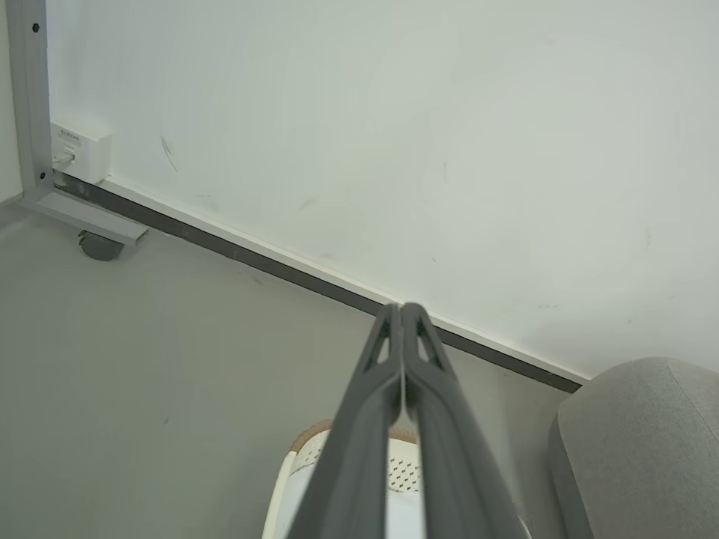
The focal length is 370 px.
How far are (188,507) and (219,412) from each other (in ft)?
0.429

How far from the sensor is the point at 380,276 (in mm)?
789

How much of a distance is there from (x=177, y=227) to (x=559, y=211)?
0.752m

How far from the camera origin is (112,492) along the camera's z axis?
42.7 cm

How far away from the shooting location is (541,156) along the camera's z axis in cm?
61.2

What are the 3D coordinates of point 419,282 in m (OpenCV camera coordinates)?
(0.131, 0.029, 0.785)

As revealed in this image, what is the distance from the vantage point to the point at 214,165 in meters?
0.700

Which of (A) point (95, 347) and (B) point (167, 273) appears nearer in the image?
(A) point (95, 347)

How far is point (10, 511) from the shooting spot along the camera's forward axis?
37.9 centimetres

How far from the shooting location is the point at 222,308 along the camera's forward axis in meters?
0.697

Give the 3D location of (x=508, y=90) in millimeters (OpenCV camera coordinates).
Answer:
(237, -285, 569)

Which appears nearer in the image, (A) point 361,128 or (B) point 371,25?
(B) point 371,25

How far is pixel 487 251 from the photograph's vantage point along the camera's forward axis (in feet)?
2.372

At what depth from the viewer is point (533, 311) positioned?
786 millimetres

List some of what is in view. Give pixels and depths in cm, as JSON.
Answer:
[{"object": "grey metal post", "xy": [26, 96], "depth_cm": 52.7}, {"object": "dark castor", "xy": [99, 245], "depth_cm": 65.2}, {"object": "small white socket box", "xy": [80, 150], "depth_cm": 66.8}]

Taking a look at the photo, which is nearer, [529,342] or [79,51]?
[79,51]

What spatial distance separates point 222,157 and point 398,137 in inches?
12.64

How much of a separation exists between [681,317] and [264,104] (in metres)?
0.971
